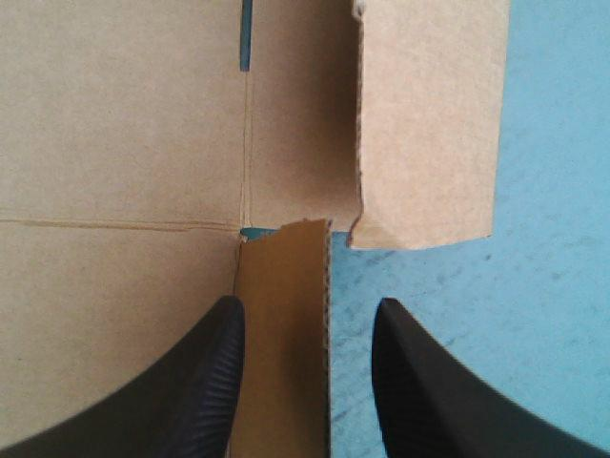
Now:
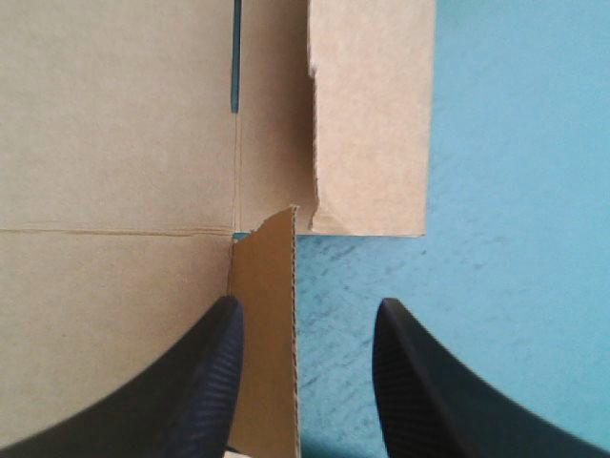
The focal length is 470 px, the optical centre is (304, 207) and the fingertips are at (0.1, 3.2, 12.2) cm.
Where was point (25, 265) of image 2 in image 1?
out of view
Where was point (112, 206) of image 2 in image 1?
[84, 191]
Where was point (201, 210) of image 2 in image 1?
[200, 198]
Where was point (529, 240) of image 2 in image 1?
out of view
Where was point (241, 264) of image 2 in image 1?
[253, 273]
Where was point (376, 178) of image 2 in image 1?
[438, 167]
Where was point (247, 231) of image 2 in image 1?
[260, 228]
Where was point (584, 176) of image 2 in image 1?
out of view
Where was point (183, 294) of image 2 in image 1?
[175, 307]
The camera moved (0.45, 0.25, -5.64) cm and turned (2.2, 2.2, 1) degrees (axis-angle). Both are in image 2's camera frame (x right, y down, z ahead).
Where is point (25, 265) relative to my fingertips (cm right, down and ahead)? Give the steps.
Same point in image 1: out of view, so can't triangulate
Estimated depth: about 22.1 cm
Right of the camera = (x - centre x) * depth / focal length = (25 - 304) * 22.1 / 470 = -13.1 cm
Down from the camera = (y - centre y) * depth / focal length = (265 - 207) * 22.1 / 470 = 2.7 cm
From the fingertips = (right, down, depth) - fingertips = (-13.1, 2.7, 22.1) - (0.1, 3.2, 12.2) = (-13.2, -0.5, 9.9) cm
If I closed now, would that point be between the fingertips? no
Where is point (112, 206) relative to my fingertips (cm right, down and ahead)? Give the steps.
Same point in image 1: (84, 191)
Lens distortion: small
Corrected for the turn = (84, 191) rotated by (-2.2, -2.2, -1) degrees = (62, 213)
Shift in x = 62 - 112 = -50 px
Pixels from centre = 62 - 304 = -242 px
Depth = (focal length * move right - pixels from centre * move ahead) / shift = (470 * 0.45 - (-242) * (-5.64)) / (-50) = (211.5 - 1364.88) / (-50) = -1153.38 / (-50) = 23.1 cm
Right of the camera = (x - centre x) * depth / focal length = (112 - 304) * 23.1 / 470 = -9.4 cm
Down from the camera = (y - centre y) * depth / focal length = (206 - 207) * 23.1 / 470 = 0.0 cm
From the fingertips = (right, down, depth) - fingertips = (-9.4, 0.0, 23.1) - (0.1, 3.2, 12.2) = (-9.5, -3.2, 10.9) cm
If I closed now, would that point be between the fingertips? no
